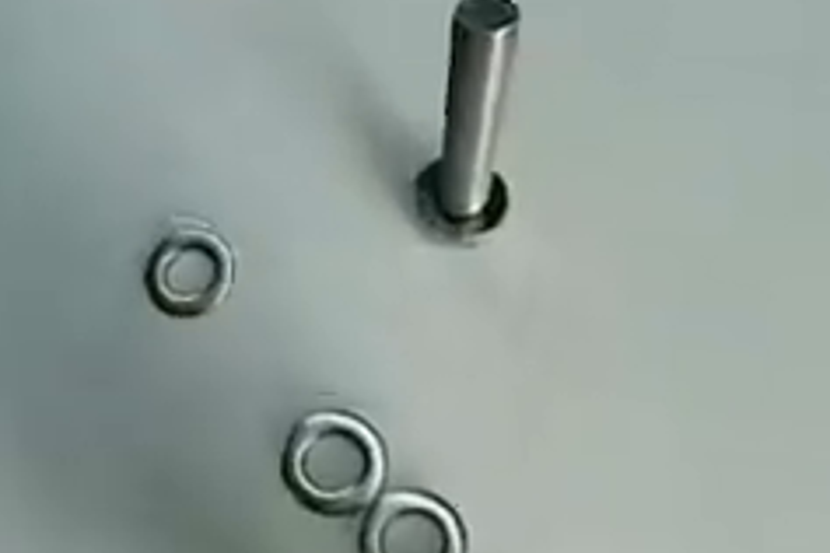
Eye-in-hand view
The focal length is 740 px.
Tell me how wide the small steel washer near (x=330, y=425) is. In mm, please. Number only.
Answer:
18
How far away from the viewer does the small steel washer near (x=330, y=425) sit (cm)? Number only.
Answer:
13.4
